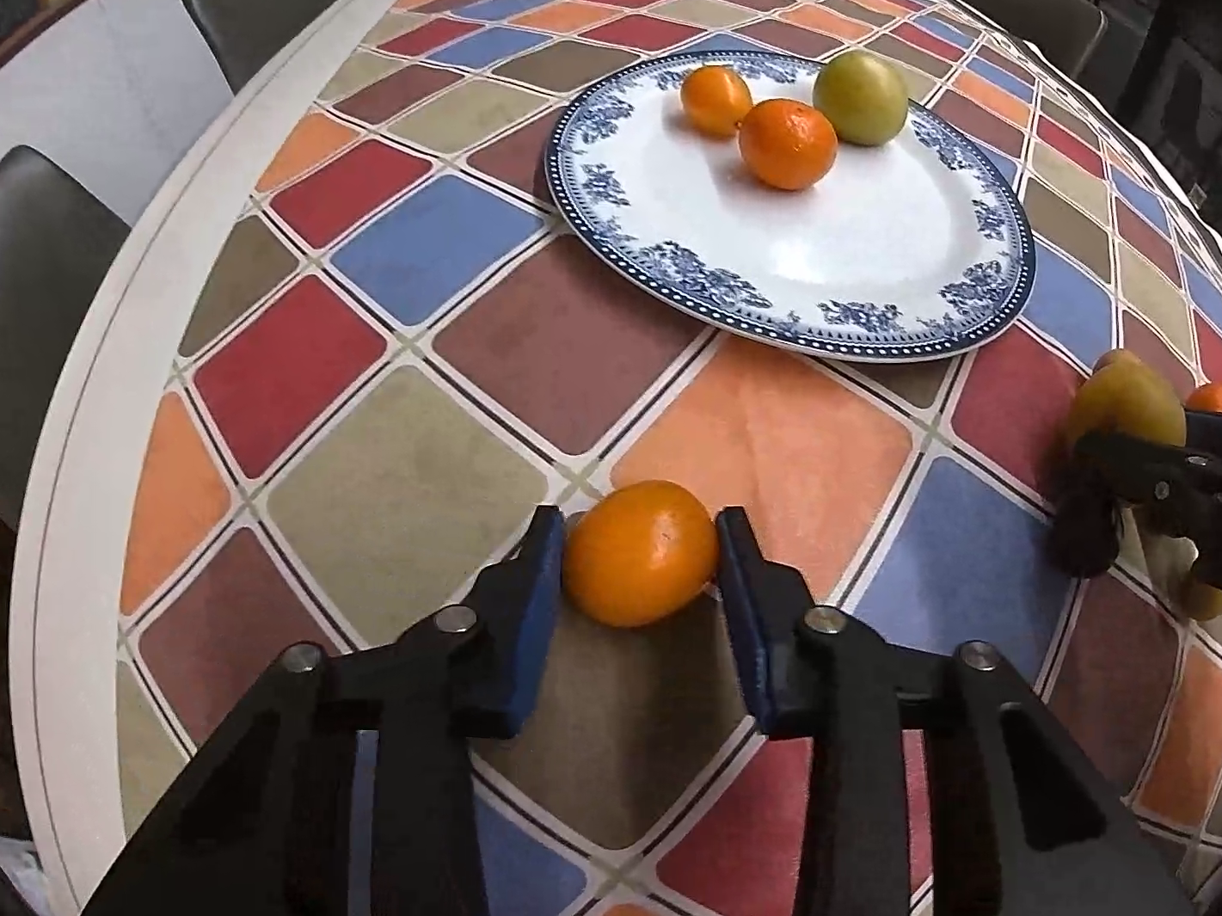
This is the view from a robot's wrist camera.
Given the location of the round orange @ (642, 554), the move that brings the green fruit @ (862, 95) there in camera terms is 10 cm to the left, 17 cm down and 10 cm back.
Taking the round glazed plate @ (910, 255) as reference, the round orange @ (642, 554) appears on the left side in the photo.
Distance to the camera of the round orange @ (642, 554), compared with the round glazed plate @ (910, 255): closer.
The round glazed plate @ (910, 255) is the target; the vertical direction the green fruit @ (862, 95) needs to travel in the image is down.
